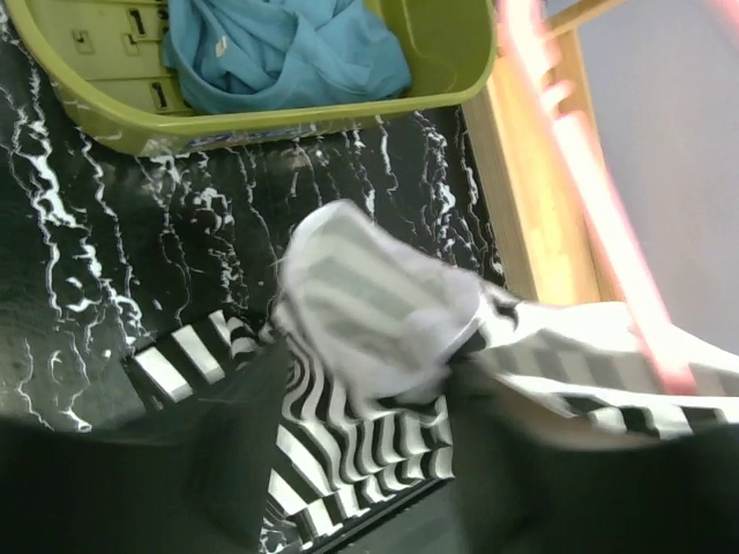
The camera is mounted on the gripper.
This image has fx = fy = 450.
Would the horizontal pixel coordinate of the centre be smaller than that of the green plastic basket at (96, 46)?
Answer:
no
For the blue cloth at (243, 54) to come early in a sideways sweep across the picture, which side should the sweep start on, left or right?
Answer:
left
